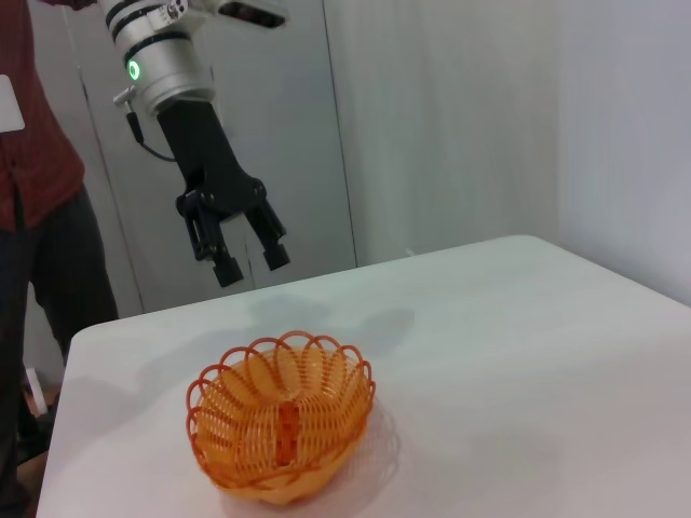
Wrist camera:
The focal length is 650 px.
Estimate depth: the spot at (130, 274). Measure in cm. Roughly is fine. 201cm
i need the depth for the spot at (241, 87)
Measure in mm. 1887mm
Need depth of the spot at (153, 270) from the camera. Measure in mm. 2022mm
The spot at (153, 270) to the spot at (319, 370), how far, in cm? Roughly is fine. 158cm
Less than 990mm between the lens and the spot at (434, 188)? Nope
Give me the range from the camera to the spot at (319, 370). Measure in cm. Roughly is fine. 56cm
